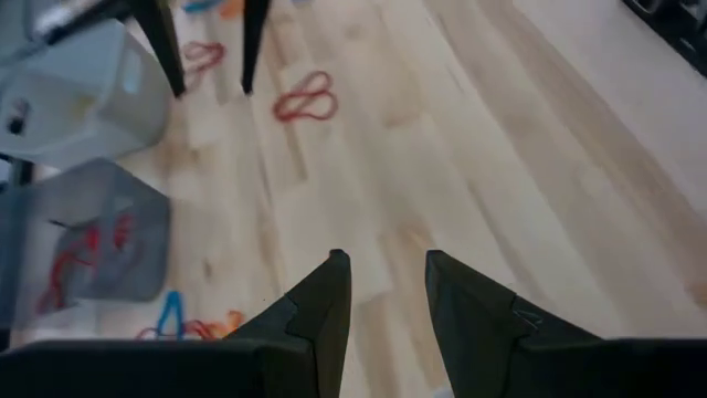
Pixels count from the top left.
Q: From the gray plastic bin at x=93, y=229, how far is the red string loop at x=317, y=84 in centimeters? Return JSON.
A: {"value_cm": 31.9}
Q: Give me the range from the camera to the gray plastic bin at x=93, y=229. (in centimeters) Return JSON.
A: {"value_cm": 42.5}
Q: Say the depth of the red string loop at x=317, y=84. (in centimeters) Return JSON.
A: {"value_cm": 39.3}
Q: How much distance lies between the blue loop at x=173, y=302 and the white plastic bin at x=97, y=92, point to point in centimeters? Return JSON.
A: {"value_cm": 37.0}
